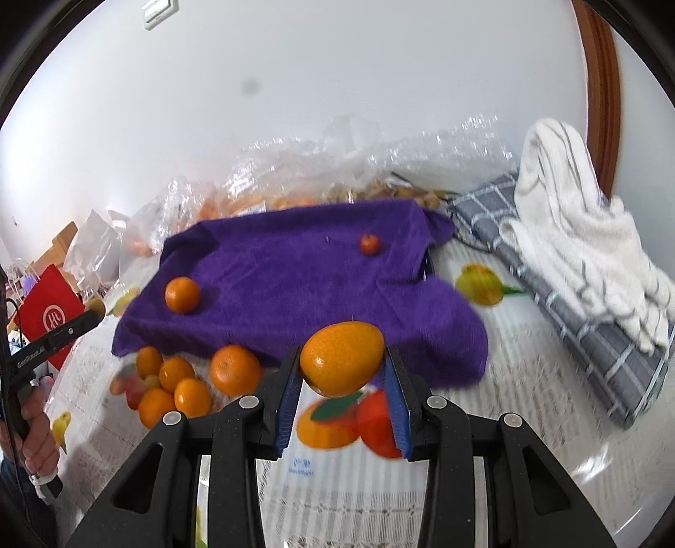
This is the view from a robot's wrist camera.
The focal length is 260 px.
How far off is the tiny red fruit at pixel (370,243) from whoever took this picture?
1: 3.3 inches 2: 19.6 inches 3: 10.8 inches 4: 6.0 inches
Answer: 3
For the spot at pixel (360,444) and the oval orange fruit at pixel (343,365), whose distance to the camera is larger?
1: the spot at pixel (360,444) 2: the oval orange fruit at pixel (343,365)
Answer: 1
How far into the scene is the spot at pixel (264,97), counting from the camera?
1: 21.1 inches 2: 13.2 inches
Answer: 2
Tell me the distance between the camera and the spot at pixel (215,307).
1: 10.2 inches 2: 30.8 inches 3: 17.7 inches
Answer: 1
